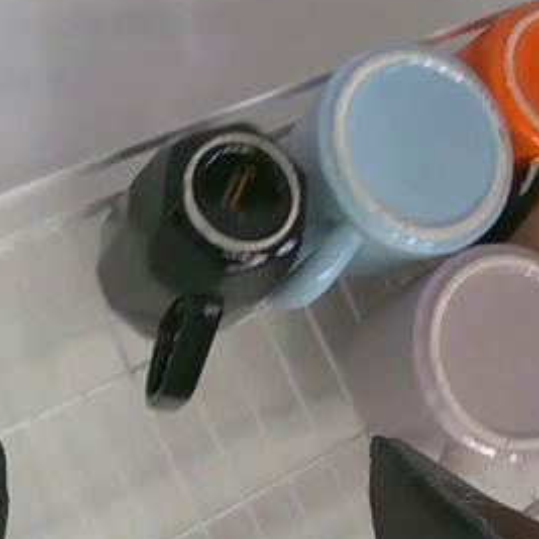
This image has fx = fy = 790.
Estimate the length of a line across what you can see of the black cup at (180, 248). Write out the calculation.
Actual size ≈ 7.2 cm
Edges: (120, 200), (253, 306)
Size in pixels = √((253 - 120)² + (306 - 200)²) = 170 px
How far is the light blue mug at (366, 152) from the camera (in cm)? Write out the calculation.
Actual size ≈ 9.6 cm
Edges: (336, 70), (407, 264)
Size in pixels = √((407 - 336)² + (264 - 70)²) = 207 px
Depth = focal length × actual size / size in pixels = 790 × 9.6 / 207 = 36.6 cm
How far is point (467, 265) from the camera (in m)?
0.364
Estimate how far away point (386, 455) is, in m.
0.138
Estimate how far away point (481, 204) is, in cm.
36.8
